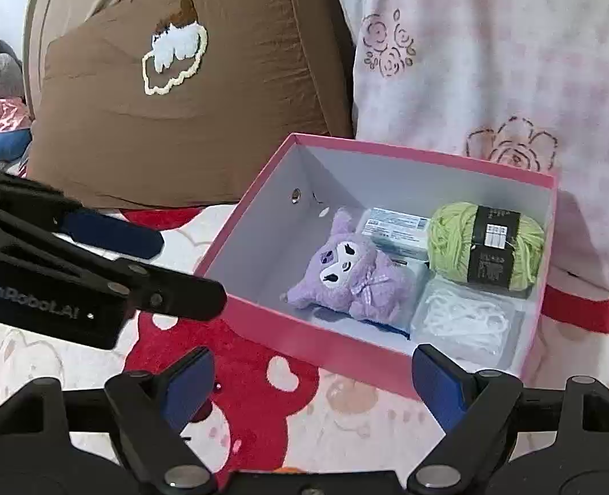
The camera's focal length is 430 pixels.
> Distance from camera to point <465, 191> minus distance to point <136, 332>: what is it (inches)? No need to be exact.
-3
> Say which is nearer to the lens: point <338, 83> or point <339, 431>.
point <339, 431>
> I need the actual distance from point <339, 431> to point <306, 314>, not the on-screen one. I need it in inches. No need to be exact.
5
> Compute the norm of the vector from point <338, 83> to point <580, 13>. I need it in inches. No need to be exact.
11
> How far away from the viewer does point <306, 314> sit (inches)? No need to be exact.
17
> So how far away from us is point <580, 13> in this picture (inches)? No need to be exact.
10
